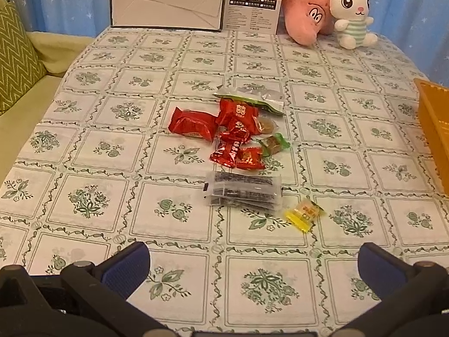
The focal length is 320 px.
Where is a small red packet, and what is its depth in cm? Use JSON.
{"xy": [187, 122], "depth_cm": 41.4}
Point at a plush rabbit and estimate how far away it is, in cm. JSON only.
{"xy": [348, 1], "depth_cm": 66.9}
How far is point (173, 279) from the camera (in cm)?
28.3
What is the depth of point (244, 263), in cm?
30.7
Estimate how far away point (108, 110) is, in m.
0.449
